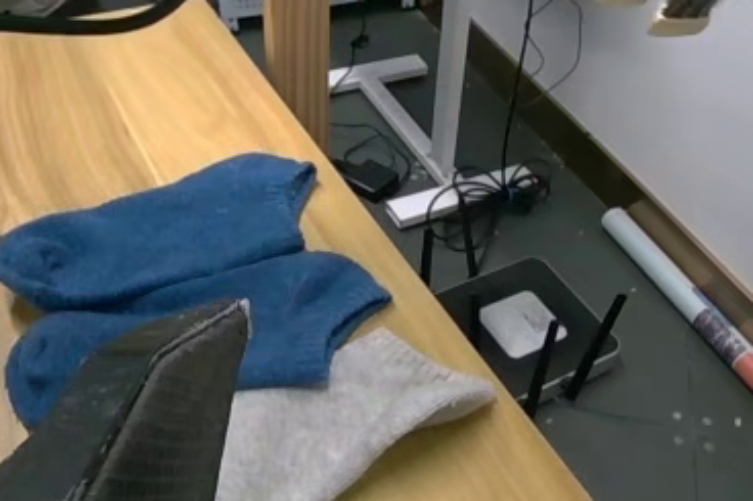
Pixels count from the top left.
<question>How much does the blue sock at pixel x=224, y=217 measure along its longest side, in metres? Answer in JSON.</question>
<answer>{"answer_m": 0.175}</answer>
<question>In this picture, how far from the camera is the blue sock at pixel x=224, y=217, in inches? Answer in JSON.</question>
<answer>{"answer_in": 18.3}</answer>
